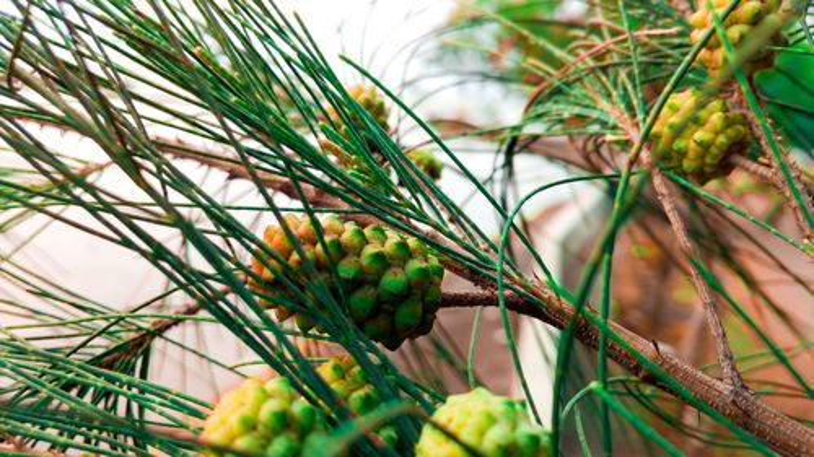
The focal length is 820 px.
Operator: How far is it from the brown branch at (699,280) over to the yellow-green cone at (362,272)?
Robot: ~4.2 cm
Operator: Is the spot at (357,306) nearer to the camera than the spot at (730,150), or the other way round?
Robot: the spot at (357,306)
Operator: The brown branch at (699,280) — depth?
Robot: ~9.6 cm
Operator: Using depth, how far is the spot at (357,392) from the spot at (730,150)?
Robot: ~7.0 cm
